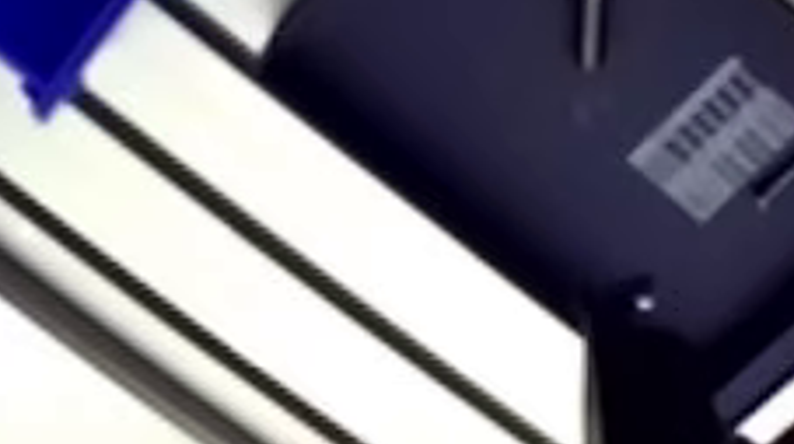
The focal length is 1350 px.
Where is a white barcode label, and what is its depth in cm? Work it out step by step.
Position in the image: (718, 145)
Edge pixels: (669, 196), (778, 93)
Size in pixels = sqrt((778 - 669)^2 + (196 - 93)^2) = 150 px
True size: about 5.1 cm
Distance = focal length * true size / size in pixels = 1350 * 5.1 / 150 = 45.9 cm
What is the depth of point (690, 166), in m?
0.448
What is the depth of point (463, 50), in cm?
43.3
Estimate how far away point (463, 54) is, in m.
0.434
